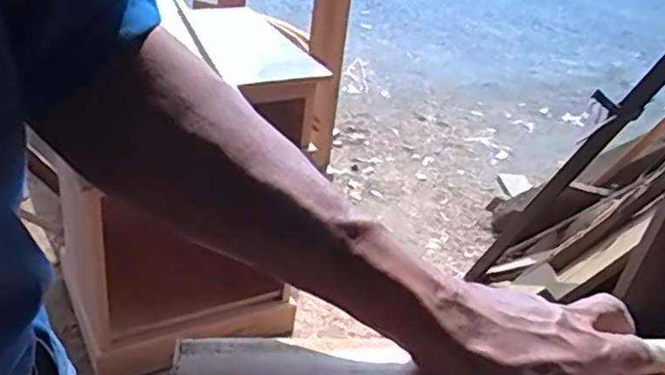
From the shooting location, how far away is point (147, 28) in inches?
12.73

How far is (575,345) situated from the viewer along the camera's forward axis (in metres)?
0.32

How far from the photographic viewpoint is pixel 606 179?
1.79 m

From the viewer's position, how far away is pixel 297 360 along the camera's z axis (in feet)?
1.16

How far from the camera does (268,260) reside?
340mm

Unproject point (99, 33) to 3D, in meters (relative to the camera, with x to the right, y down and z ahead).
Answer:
(-0.110, -0.073, 0.314)

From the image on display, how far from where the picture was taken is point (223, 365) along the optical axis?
0.34 meters

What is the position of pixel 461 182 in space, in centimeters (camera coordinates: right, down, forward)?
(50.3, -1.6, 261.4)

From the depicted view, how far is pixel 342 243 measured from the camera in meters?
0.31

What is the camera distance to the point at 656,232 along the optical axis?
4.883 feet

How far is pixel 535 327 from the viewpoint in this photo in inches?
12.42
